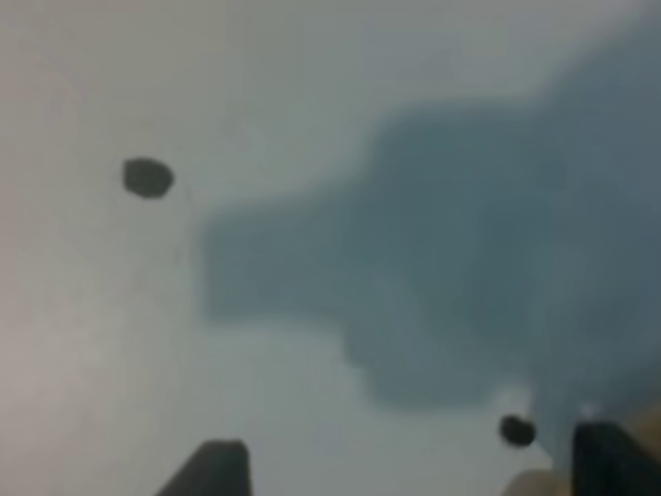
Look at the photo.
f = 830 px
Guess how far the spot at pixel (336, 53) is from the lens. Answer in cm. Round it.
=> ~15 centimetres.
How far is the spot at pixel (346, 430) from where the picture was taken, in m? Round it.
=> ~0.17 metres.
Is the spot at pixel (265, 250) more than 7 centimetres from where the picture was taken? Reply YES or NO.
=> YES.
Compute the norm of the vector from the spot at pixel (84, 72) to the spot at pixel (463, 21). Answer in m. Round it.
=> ~0.07 metres.
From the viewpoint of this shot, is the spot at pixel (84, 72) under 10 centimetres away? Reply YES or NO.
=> NO.
